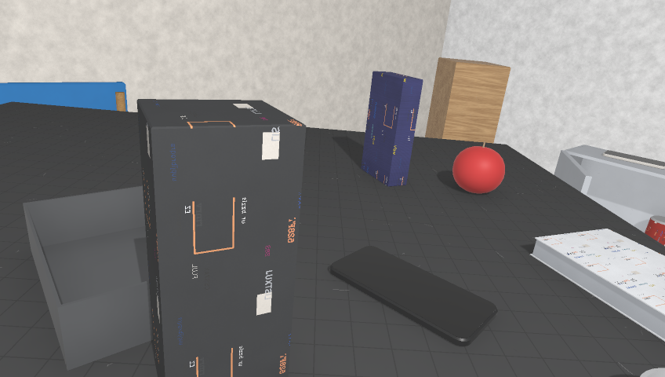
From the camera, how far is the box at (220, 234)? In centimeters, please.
The depth is 22.0 centimeters.
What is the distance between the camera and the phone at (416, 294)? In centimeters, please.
It's roughly 40.0 centimeters from the lens.
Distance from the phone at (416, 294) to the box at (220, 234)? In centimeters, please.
23.8 centimeters or so.
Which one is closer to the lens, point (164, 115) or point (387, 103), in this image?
Point (164, 115) sits closer.
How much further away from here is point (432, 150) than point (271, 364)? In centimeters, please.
Approximately 68.2 centimeters.
